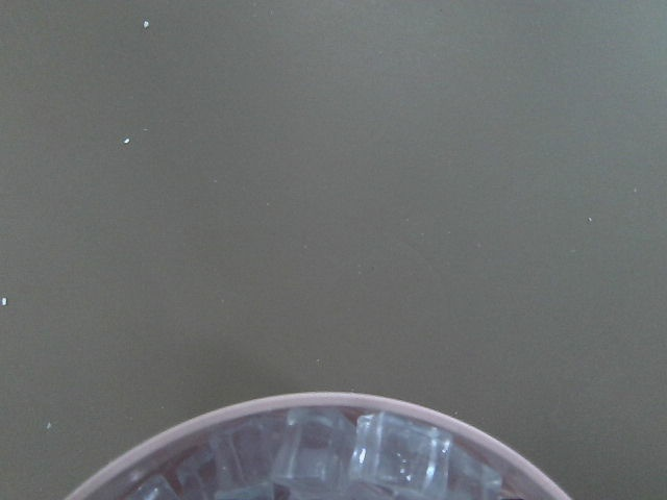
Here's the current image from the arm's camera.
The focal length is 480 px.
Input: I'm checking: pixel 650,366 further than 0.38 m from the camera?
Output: nope
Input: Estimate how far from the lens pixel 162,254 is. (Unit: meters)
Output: about 0.232 m
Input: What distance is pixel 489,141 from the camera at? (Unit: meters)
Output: about 0.258 m
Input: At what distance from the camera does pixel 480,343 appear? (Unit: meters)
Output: about 0.239 m
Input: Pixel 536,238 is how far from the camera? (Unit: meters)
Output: about 0.251 m
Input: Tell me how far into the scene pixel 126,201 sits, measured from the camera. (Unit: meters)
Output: about 0.235 m
